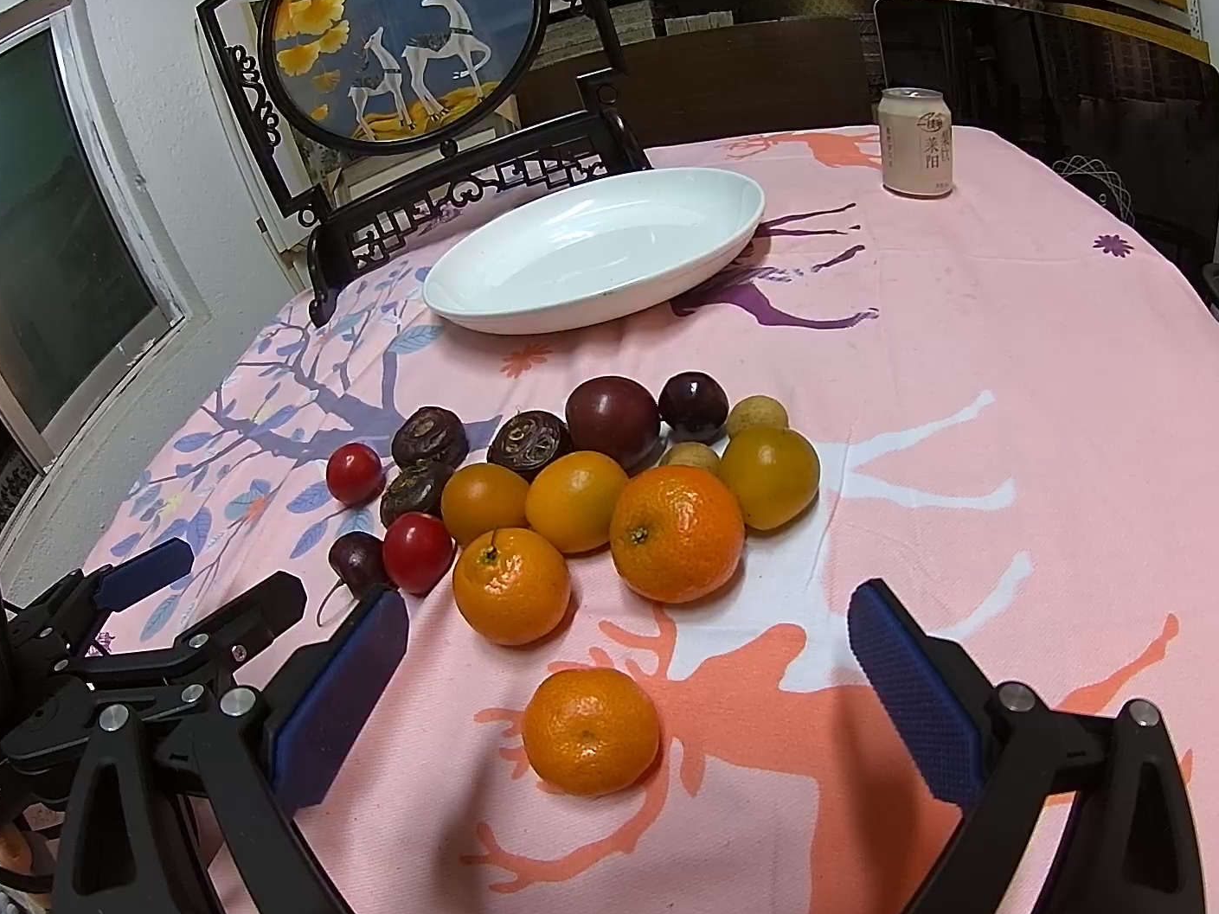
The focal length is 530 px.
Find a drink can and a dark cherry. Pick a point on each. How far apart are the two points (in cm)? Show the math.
Drink can: at (914, 118), depth ≈ 32.0 cm
Dark cherry: at (692, 403), depth ≈ 21.3 cm
Gap in the image plane ≈ 30.7 cm
Depth gap = 32.0 - 21.3 = 10.7 cm
Distance = sqrt(gap in the image plane^2 + depth gap^2) = sqrt(30.7^2 + 10.7^2) = 32.5 cm
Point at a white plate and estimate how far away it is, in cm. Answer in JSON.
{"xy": [611, 246], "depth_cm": 39.4}
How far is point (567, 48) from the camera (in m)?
1.03
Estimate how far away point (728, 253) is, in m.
0.29
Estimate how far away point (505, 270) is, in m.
0.41
